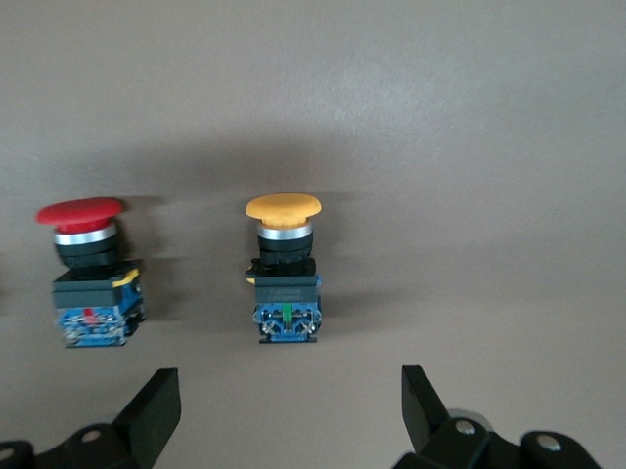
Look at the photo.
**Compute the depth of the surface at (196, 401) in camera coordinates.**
It's roughly 252 mm from the lens.

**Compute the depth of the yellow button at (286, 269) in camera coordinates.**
It's roughly 204 mm from the lens.

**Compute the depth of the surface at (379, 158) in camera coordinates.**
It's roughly 214 mm from the lens.

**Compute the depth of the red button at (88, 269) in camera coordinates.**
It's roughly 203 mm from the lens.

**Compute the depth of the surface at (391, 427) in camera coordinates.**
It's roughly 259 mm from the lens.

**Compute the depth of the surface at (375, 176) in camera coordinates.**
It's roughly 216 mm from the lens.

